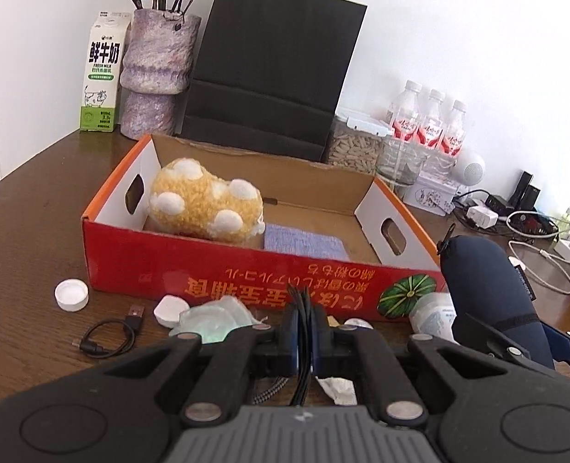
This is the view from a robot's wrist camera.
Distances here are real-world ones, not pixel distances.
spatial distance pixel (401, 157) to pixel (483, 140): 298 mm
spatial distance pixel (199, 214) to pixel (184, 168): 41 mm
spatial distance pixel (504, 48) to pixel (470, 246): 692 mm
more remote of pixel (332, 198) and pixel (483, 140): pixel (483, 140)
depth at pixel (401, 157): 584 mm
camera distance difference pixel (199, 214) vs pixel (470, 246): 83 mm
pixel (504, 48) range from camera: 583 mm
